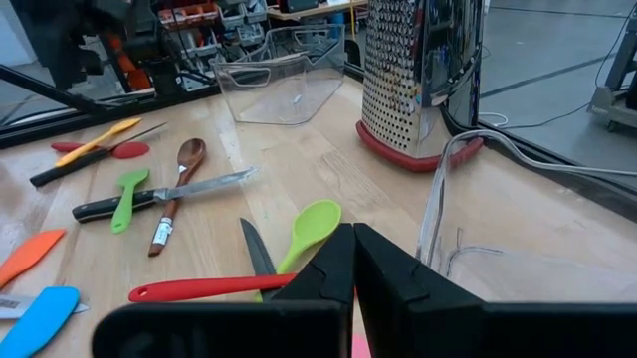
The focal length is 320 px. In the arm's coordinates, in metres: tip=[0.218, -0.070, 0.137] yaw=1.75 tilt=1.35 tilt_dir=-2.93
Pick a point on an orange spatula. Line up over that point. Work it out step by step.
Orange spatula: at (36, 247)
Where the gripper would land: below the picture
Error right in the picture ~ -0.346 m
Error up in the picture ~ 0.171 m
Picture right, in the arm's axes = (cos(yaw), sin(yaw)) = (cos(1.75), sin(1.75)) = (-0.178, 0.984)
Picture up, in the arm's axes = (-sin(yaw), cos(yaw)) = (-0.984, -0.178)
Move = error right * picture right + error up * picture up = -0.346 * (-0.178, 0.984) + 0.171 * (-0.984, -0.178) = (-0.107, -0.371) m
Target = tip + move = (0.218, -0.070) + (-0.107, -0.371) = (0.111, -0.441) m
Distance to move = sqrt((-0.107)**2 + (-0.371)**2) = 0.386 m
Lined up before moving (within 0.02 m)? 0.386 >= 0.02, so no
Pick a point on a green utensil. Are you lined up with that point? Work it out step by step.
Green utensil: at (135, 177)
Where the gripper would land: below the picture
Error right in the picture ~ -0.285 m
Error up in the picture ~ 0.288 m
Picture right, in the arm's axes = (cos(yaw), sin(yaw)) = (cos(1.75), sin(1.75)) = (-0.178, 0.984)
Picture up, in the arm's axes = (-sin(yaw), cos(yaw)) = (-0.984, -0.178)
Move = error right * picture right + error up * picture up = -0.285 * (-0.178, 0.984) + 0.288 * (-0.984, -0.178) = (-0.233, -0.332) m
Target = tip + move = (0.218, -0.070) + (-0.233, -0.332) = (-0.015, -0.402) m
Distance to move = sqrt((-0.233)**2 + (-0.332)**2) = 0.406 m
Lined up (within 0.02 m)? 0.406 >= 0.02, so no
